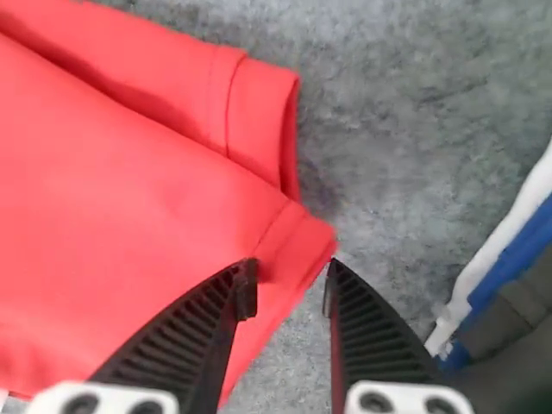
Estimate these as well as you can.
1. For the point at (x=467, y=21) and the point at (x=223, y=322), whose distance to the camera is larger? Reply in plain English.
My answer is the point at (x=467, y=21).
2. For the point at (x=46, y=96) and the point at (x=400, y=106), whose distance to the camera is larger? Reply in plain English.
My answer is the point at (x=400, y=106).
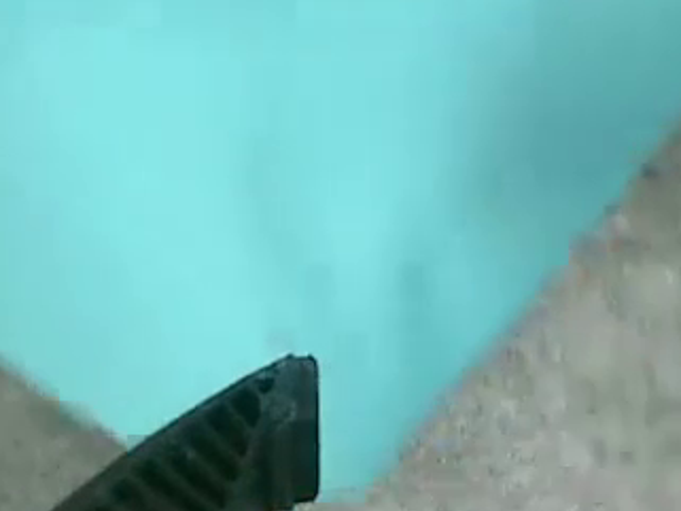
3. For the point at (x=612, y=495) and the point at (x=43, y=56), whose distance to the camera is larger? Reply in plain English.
My answer is the point at (x=612, y=495).
